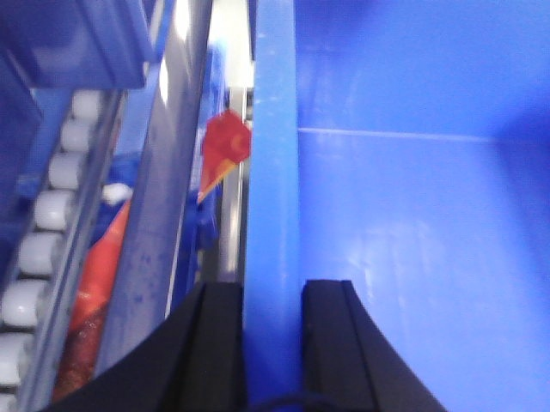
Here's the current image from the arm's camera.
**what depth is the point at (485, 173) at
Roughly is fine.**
33 cm

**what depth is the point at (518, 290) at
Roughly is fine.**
29 cm

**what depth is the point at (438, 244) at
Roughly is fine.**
30 cm

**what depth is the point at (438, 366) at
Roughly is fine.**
26 cm

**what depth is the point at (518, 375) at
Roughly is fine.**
26 cm

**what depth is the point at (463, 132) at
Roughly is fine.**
34 cm

